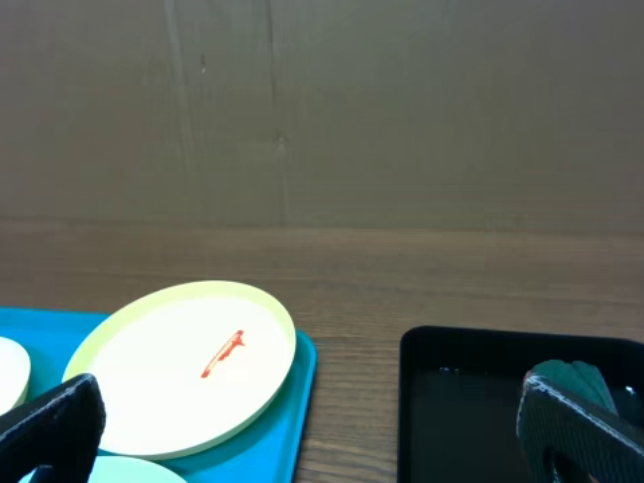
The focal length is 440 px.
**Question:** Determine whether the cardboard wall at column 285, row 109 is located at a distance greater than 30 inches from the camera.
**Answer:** No.

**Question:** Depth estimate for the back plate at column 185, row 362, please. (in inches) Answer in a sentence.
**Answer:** The z-distance from the camera to the back plate at column 185, row 362 is 14.5 inches.

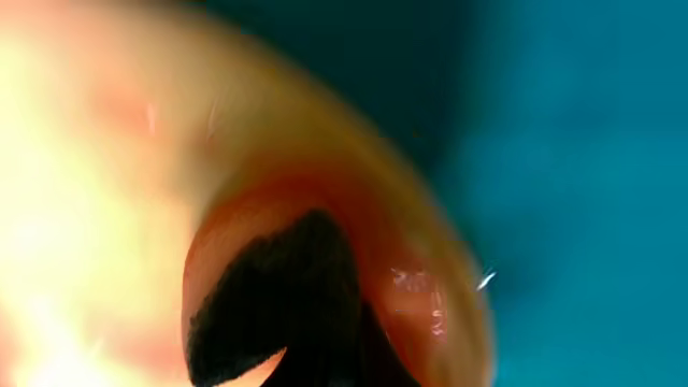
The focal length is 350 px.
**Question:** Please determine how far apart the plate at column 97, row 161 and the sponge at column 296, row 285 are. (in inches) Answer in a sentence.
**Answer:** Between the plate at column 97, row 161 and the sponge at column 296, row 285, the distance is 2.4 inches.

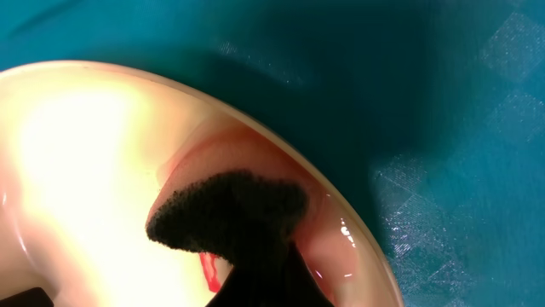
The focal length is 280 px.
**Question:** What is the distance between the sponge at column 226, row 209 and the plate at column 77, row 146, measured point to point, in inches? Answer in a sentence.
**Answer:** The sponge at column 226, row 209 and the plate at column 77, row 146 are 3.0 inches apart.

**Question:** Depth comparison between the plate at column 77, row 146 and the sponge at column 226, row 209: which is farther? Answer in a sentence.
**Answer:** Of the plate at column 77, row 146 and the sponge at column 226, row 209, the one farther from the camera is the plate.

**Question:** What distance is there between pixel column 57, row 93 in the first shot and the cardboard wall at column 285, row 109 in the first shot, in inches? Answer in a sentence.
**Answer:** A string stretched from pixel column 57, row 93 in the first shot to the cardboard wall at column 285, row 109 in the first shot would measure 13.8 inches.

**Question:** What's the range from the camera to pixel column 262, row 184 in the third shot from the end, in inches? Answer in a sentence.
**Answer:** The estimated depth of pixel column 262, row 184 in the third shot from the end from the camera is 25.2 inches.

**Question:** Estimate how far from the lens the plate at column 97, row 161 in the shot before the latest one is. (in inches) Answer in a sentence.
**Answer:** The plate at column 97, row 161 in the shot before the latest one appears at a camera distance of 3.6 inches.

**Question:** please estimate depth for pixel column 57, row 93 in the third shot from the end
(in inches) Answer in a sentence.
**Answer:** The distance from the camera to pixel column 57, row 93 in the third shot from the end is 25.0 inches.

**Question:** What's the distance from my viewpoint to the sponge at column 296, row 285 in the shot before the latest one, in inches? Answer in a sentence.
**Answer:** Relative to the camera, the sponge at column 296, row 285 in the shot before the latest one sits at a depth of 3.2 inches.

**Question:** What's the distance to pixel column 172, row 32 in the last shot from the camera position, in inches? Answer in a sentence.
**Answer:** Measured from the camera, pixel column 172, row 32 in the last shot is 3.4 inches away.

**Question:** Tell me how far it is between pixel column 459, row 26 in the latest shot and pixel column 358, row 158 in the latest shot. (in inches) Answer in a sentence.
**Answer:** The distance from pixel column 459, row 26 in the latest shot to pixel column 358, row 158 in the latest shot is 1.7 inches.

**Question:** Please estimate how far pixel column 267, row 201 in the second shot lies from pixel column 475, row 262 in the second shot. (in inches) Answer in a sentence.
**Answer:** distance from pixel column 267, row 201 in the second shot to pixel column 475, row 262 in the second shot is roughly 2.3 inches

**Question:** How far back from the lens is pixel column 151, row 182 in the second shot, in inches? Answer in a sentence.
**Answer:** From where the picture was taken, pixel column 151, row 182 in the second shot is about 3.7 inches away.

